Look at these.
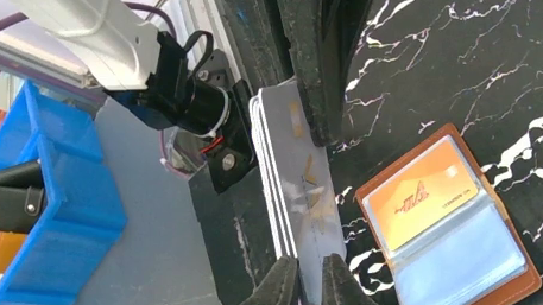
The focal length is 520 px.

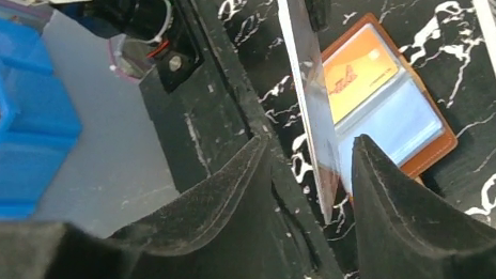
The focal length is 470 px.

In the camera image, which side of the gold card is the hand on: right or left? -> left
